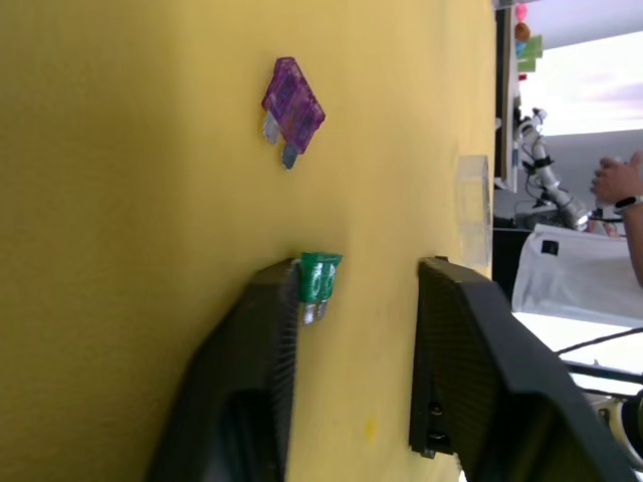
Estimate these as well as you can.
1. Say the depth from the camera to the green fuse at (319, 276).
Roughly 9.9 cm.
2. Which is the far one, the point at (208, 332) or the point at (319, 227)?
The point at (319, 227) is the farther one.
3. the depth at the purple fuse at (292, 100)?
9.2 cm.
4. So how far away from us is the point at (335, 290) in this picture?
It's about 11.9 cm away.
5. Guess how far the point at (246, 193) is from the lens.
That's 8.5 cm.
